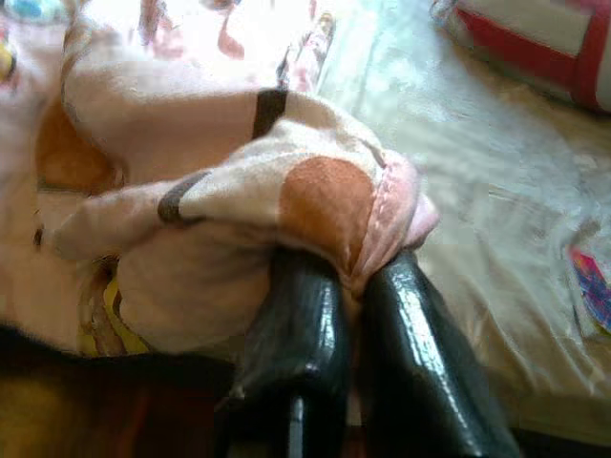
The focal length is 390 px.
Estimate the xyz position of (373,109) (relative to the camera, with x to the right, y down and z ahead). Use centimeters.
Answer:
(12.9, -21.2, 69.2)

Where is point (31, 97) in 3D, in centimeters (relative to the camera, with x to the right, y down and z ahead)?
(-29.9, -14.2, 42.1)

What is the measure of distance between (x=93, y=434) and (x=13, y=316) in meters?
0.590

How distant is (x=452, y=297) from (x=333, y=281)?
1.675ft

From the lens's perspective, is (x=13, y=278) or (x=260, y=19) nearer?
(x=13, y=278)

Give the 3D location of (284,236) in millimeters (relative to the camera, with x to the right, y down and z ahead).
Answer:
(-3, 2, 72)

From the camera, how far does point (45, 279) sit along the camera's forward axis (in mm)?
386

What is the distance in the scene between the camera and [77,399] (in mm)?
851

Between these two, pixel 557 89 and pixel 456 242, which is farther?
pixel 557 89

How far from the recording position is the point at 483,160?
2.291 ft

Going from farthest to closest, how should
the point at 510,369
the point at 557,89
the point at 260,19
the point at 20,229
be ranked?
1. the point at 557,89
2. the point at 260,19
3. the point at 510,369
4. the point at 20,229

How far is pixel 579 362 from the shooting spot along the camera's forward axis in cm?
56.0

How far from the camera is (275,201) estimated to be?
0.237 ft

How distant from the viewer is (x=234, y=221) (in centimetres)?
7.8

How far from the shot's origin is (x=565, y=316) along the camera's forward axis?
1.903ft

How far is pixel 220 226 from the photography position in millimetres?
82

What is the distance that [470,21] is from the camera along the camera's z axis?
80.6cm

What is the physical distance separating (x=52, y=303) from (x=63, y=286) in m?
0.023

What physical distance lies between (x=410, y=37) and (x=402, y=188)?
35.18 inches

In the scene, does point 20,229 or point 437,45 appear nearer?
point 20,229

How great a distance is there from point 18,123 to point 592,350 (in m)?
0.809

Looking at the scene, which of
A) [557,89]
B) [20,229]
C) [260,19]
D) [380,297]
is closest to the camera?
[380,297]

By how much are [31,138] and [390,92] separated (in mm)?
593
